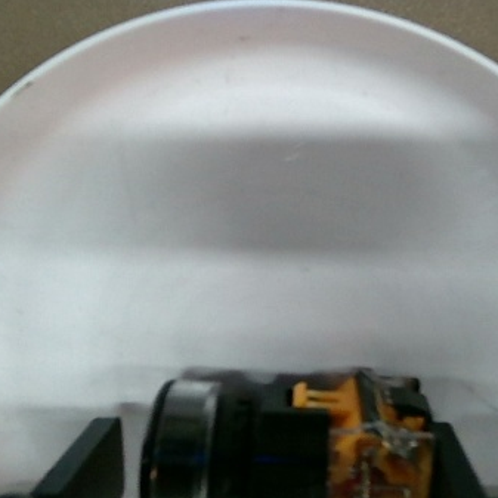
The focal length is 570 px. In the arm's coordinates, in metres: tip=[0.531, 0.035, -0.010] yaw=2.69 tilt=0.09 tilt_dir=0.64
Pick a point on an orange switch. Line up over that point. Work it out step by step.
Orange switch: at (290, 475)
Where the gripper would land: (277, 440)
Error right in the picture ~ 0.006 m
Error up in the picture ~ 0.012 m (as if seen from straight overhead; perspective puts the point's pixel below the landing spot)
Picture right, in the arm's axes = (cos(yaw), sin(yaw)) = (cos(2.69), sin(2.69)) = (-0.900, 0.436)
Picture up, in the arm's axes = (-sin(yaw), cos(yaw)) = (-0.436, -0.900)
Move = error right * picture right + error up * picture up = 0.006 * (-0.900, 0.436) + 0.012 * (-0.436, -0.900) = (-0.011, -0.008) m
New position = tip + move = (0.531, 0.035) + (-0.011, -0.008) = (0.520, 0.027) m
Distance to move = sqrt((-0.011)**2 + (-0.008)**2) = 0.014 m
Lined up to begin with (within 0.02 m)? 0.014 < 0.02, so yes
